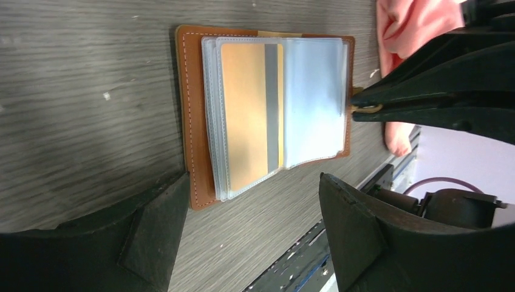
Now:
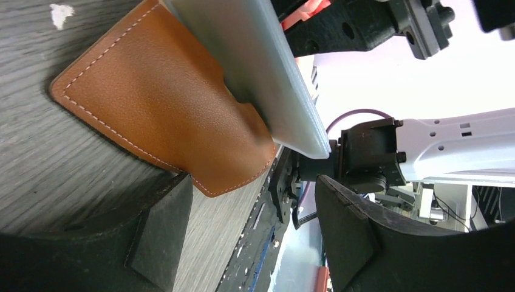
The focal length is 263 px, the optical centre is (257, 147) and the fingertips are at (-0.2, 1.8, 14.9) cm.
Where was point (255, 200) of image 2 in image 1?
[318, 220]
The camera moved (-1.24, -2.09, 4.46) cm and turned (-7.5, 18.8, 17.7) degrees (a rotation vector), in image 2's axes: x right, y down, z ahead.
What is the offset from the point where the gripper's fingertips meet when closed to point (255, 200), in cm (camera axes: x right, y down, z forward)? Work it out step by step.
Same point in image 1: (318, 220)
Lens distortion: small
With the camera's turn undone = (318, 220) rotated by (7.5, -18.8, -17.7) degrees = (244, 175)
Parallax in y = 175 − 200 = -25 px
Pixels from centre = 175 − 147 = 28 px
Depth = (focal length × move down − pixels from centre × move ahead) ÷ parallax = (263 × (-2.09) − 28 × 4.46) ÷ (-25) = (-549.67 − 124.88) ÷ (-25) = -674.55 ÷ (-25) = 27.0 cm
Right of the camera = (x − centre x) × depth ÷ focal length = (255 − 257) × 27.0 ÷ 263 = -0.2 cm
Down from the camera = (y − centre y) × depth ÷ focal length = (200 − 147) × 27.0 ÷ 263 = 5.4 cm
From the fingertips = (right, down, depth) − fingertips = (-0.2, 5.4, 27.0) − (-0.2, 1.8, 14.9) = (0.0, 3.6, 12.1) cm
If I closed now, would that point be between the fingertips? no
